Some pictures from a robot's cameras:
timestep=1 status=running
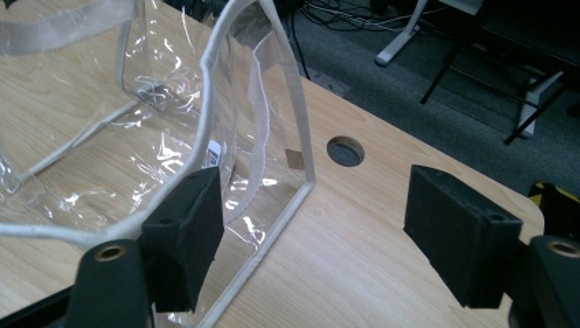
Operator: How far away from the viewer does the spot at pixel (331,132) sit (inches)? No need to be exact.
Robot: 15
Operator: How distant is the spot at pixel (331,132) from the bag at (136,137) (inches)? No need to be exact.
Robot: 9
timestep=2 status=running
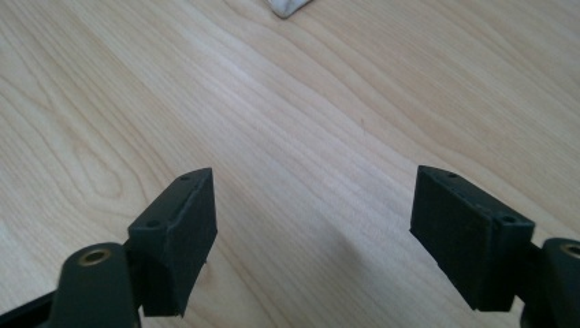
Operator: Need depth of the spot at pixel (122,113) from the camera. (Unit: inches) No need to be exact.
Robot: 5
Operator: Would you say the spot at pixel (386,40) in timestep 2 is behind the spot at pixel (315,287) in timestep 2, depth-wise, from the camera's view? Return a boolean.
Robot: True
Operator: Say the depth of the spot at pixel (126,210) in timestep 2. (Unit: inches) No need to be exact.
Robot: 5
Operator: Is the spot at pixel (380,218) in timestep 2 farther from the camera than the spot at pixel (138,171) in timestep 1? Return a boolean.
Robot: False
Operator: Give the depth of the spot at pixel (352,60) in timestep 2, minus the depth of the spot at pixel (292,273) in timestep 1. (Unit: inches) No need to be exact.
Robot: -4
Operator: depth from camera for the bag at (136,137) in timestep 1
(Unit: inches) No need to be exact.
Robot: 14
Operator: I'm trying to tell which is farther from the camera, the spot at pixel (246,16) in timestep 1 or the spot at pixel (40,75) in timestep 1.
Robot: spot at pixel (40,75) in timestep 1
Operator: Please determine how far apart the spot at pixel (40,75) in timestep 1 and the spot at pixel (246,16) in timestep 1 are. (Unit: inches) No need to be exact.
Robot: 13
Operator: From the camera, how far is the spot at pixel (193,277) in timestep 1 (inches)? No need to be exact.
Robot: 3
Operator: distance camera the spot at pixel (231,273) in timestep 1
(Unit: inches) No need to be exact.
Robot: 11
